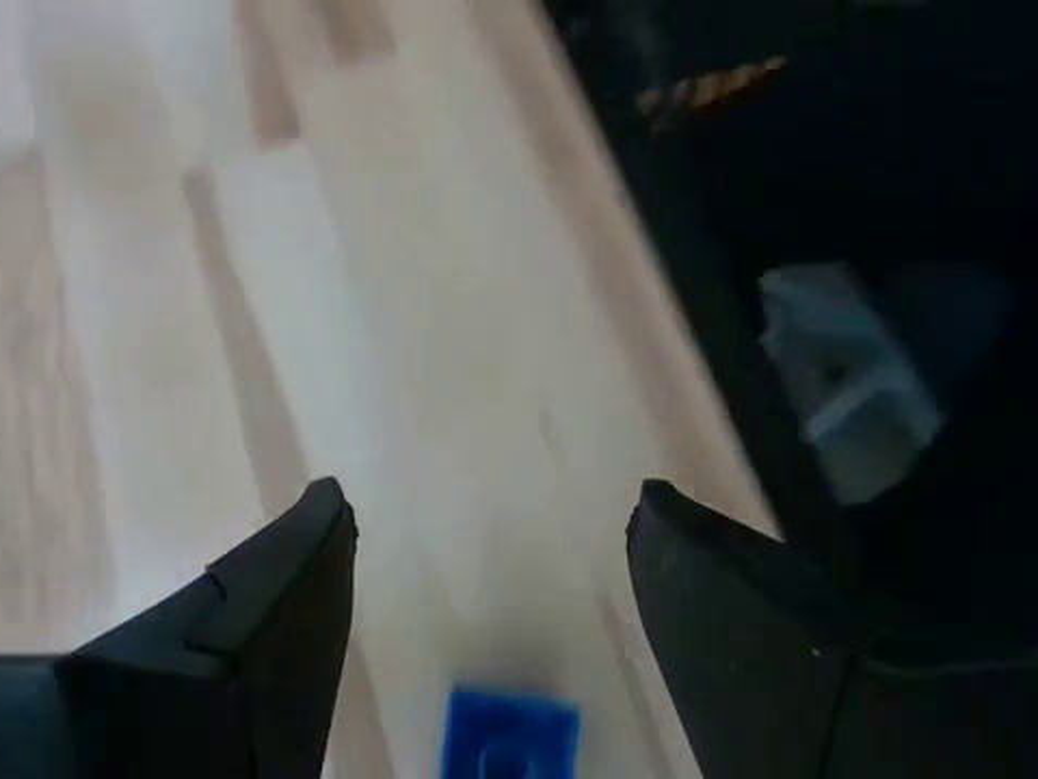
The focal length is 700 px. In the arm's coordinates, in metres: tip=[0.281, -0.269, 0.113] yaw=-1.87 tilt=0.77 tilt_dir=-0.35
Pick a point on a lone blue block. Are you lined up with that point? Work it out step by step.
Lone blue block: at (509, 732)
Spot straight below the gripper: (442, 603)
Error right in the image ≈ 0.016 m
Error up in the image ≈ -0.034 m
Image right, in the arm's axes = (cos(yaw), sin(yaw)) = (cos(-1.87), sin(-1.87)) = (-0.295, -0.956)
Image up, in the arm's axes = (-sin(yaw), cos(yaw)) = (0.956, -0.295)
Move = error right × image right + error up × image up = 0.016 × (-0.295, -0.956) + (-0.034) × (0.956, -0.295) = (-0.037, -0.005) m
Target = tip + move = (0.281, -0.269) + (-0.037, -0.005) = (0.244, -0.274) m
Distance to move = √((-0.037)² + (-0.005)²) = 0.037 m
Lined up (within 0.02 m)? 0.037 ≥ 0.02, so no
